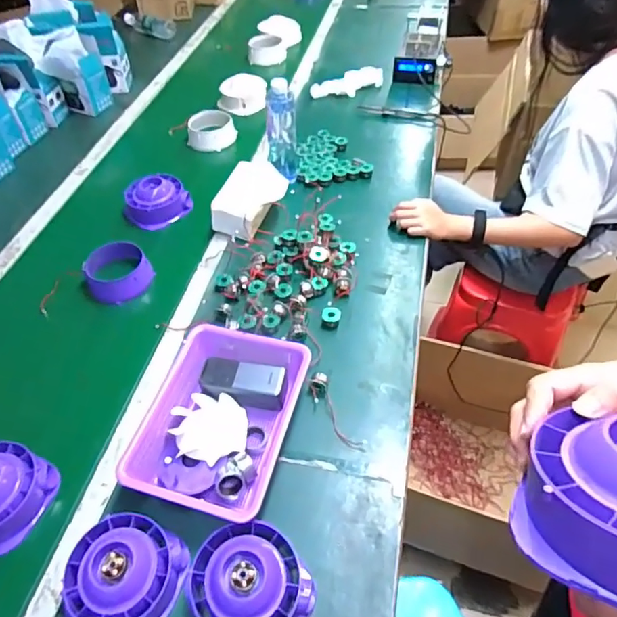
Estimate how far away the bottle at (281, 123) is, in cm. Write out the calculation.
Edge pixels: (283, 77), (289, 181)
True size ≈ 22.4 cm
Size in the image = √((289 - 283)² + (181 - 77)²) = 104 px
Focal length ≈ 500 px
Distance from the camera = focal length × true size / size in the image = 500 × 22.4 / 104 = 107.7 cm
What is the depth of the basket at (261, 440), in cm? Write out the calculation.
Edge pixels: (243, 332), (182, 506)
True size ≈ 27.4 cm
Size in the image = √((243 - 182)² + (506 - 332)²) = 184 px
Distance from the camera = focal length × true size / size in the image = 500 × 27.4 / 184 = 74.5 cm
